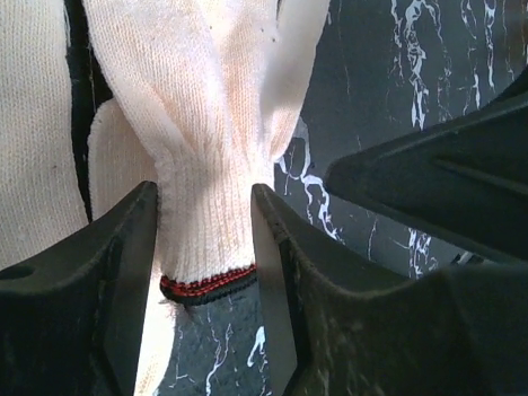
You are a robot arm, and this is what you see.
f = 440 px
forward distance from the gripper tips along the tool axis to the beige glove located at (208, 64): 1.6 in
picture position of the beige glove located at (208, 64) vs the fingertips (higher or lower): higher
